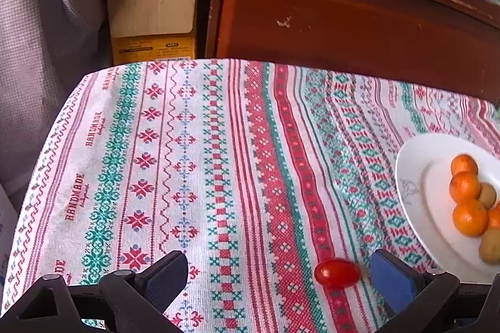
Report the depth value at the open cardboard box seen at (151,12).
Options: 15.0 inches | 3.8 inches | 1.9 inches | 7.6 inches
15.0 inches
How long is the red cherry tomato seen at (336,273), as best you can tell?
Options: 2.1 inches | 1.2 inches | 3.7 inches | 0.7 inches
1.2 inches
